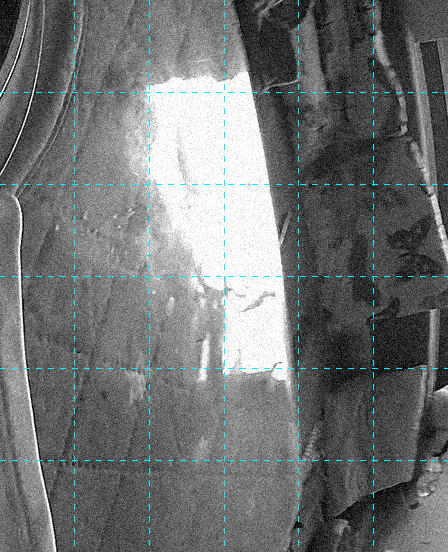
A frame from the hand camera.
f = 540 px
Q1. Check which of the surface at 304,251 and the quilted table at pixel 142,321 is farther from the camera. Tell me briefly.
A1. the surface at 304,251

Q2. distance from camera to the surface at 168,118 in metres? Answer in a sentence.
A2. It's roughly 0.295m from the lens.

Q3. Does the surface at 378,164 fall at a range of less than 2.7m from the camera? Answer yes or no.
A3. yes

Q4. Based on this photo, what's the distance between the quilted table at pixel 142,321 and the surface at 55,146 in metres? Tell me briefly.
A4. 0.105m

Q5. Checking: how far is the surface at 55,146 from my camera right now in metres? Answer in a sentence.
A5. The depth is 0.215m.

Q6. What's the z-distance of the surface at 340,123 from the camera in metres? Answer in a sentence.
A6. The depth is 1.555m.

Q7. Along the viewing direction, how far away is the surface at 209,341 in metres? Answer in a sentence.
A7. The depth is 0.348m.

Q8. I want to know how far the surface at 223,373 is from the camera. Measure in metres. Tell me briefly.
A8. 0.368m.

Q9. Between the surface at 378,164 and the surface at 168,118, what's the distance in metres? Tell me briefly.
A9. Close to 1.436m.

